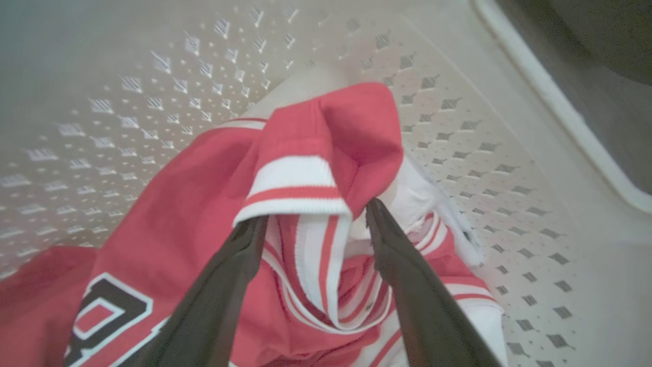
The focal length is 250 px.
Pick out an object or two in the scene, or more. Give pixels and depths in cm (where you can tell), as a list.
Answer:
- basket wall [484, 152]: 11.0 cm
- lettered jersey [168, 245]

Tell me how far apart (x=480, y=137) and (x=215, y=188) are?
0.12 meters

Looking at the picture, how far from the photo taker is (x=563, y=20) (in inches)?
7.85

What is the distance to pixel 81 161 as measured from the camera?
3.82 inches

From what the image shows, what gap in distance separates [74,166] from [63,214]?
0.087 ft

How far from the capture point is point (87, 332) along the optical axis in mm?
98

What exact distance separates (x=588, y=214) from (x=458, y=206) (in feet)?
0.18

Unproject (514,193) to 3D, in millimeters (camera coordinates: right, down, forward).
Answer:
(88, 9, 112)

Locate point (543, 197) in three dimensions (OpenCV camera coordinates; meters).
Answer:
(0.094, 0.010, 0.103)

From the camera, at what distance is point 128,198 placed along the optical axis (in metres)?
0.13

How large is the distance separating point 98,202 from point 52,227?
0.02 meters

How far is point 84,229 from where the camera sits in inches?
4.66

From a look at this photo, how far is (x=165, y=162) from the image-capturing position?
127 millimetres

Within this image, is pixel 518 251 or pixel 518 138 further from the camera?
pixel 518 251

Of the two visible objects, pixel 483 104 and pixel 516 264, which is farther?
pixel 516 264

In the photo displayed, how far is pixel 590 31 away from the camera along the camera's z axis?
18.8 cm

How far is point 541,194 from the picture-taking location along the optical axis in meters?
0.10
